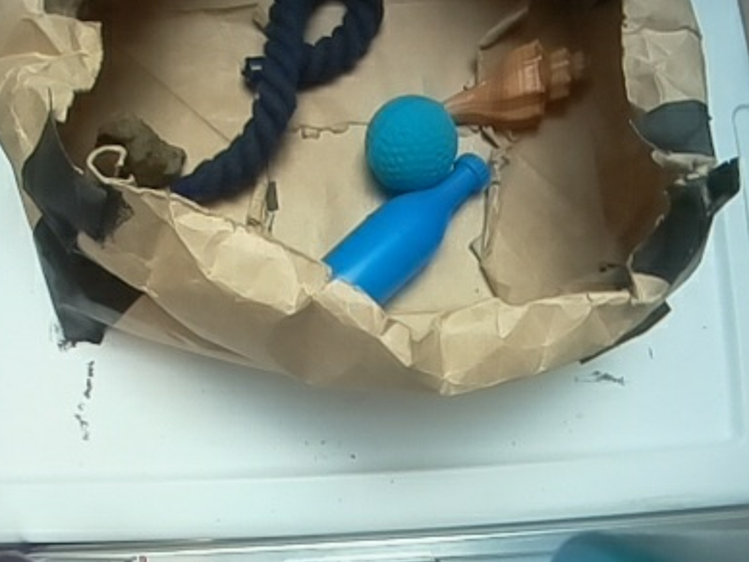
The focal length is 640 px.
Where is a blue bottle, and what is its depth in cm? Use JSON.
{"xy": [406, 230], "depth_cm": 27.8}
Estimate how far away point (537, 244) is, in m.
0.29
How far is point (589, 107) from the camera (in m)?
0.29
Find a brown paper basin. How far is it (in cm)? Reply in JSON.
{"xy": [273, 292], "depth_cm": 18.5}
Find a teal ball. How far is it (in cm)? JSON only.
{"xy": [414, 141], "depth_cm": 27.5}
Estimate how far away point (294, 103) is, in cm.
29.7
